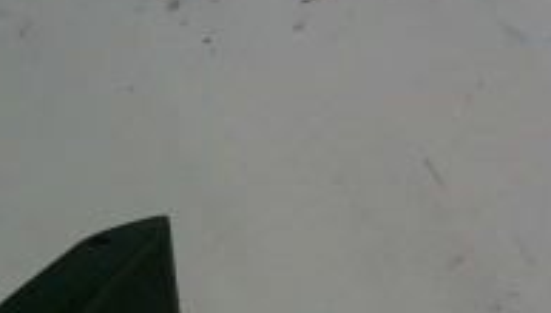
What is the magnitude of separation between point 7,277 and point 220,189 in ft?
0.328

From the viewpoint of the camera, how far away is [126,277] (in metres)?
0.085

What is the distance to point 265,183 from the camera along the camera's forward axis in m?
0.278

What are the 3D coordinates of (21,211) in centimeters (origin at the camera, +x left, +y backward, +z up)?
(10.9, -29.5, -2.5)

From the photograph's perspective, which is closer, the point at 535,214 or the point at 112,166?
the point at 535,214

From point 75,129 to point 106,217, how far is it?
0.042m

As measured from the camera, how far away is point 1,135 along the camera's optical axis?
0.992 feet

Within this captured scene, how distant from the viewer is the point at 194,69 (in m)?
0.292

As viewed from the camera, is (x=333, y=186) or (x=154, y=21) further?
(x=154, y=21)

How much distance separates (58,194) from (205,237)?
6.8 centimetres

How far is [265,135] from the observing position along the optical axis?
0.282 metres

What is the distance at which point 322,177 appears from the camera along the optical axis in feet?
0.899

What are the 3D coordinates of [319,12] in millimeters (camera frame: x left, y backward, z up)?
(-21, -286, 64)

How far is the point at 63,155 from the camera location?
296 mm

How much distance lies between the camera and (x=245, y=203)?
278 millimetres

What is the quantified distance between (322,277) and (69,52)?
0.152 metres

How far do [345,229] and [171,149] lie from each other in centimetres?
8.5

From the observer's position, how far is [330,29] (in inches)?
11.18

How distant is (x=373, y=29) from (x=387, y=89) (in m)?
0.028

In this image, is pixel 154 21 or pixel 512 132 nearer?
pixel 512 132

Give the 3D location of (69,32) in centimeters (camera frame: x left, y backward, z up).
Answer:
(9.0, -30.5, 5.5)
